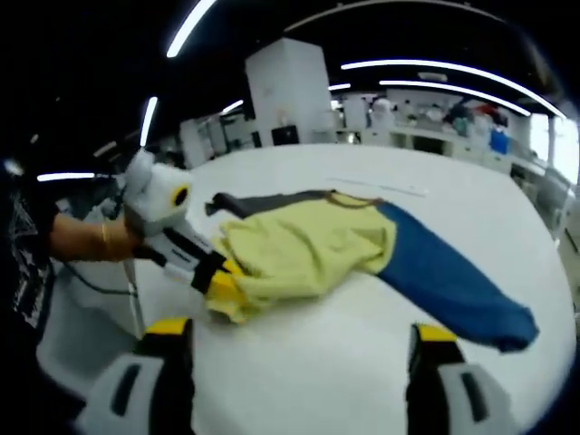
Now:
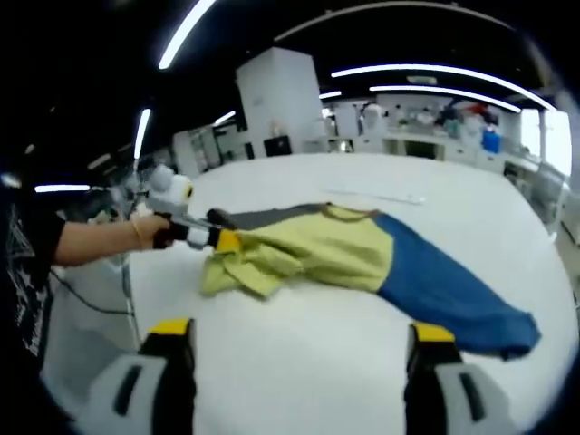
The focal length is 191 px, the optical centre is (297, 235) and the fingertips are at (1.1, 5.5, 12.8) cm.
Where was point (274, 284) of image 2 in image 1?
[277, 267]
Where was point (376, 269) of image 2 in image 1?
[379, 254]
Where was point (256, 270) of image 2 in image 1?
[259, 253]
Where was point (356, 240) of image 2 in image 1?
[359, 226]
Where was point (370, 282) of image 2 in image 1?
[372, 265]
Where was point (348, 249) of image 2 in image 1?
[351, 234]
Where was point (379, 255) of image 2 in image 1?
[381, 240]
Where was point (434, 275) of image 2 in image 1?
[435, 263]
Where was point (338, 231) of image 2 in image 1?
[342, 217]
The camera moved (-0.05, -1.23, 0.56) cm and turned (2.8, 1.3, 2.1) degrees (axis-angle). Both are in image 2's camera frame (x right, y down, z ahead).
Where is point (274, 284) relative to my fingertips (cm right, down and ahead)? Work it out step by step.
Match in image 1: (277, 267)
Lens distortion: small
Corrected for the turn = (277, 267) rotated by (-2.8, -1.3, -2.1) degrees = (274, 278)
Disparity in y = 278 - 284 = -6 px, too small to triangulate
Depth by eye ≈ 26.3 cm
Right of the camera ≈ -3.3 cm
Down from the camera ≈ 7.0 cm
Offset = (right, down, depth) - fingertips = (-3.3, 7.0, 26.3) - (1.1, 5.5, 12.8) = (-4.4, 1.5, 13.5) cm
If I closed now, would that point be between the fingertips? no
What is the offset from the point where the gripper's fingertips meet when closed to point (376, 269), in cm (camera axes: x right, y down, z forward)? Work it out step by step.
Match in image 1: (379, 254)
Lens distortion: small
Corrected for the turn = (379, 254) rotated by (-2.8, -1.3, -2.1) degrees = (375, 260)
Disparity in y = 260 - 269 = -9 px, too small to triangulate
Depth by eye ≈ 23.8 cm
Right of the camera ≈ 10.6 cm
Down from the camera ≈ 4.6 cm
Offset = (right, down, depth) - fingertips = (10.6, 4.6, 23.8) - (1.1, 5.5, 12.8) = (9.5, -0.9, 11.0) cm
If I closed now, would that point be between the fingertips? no
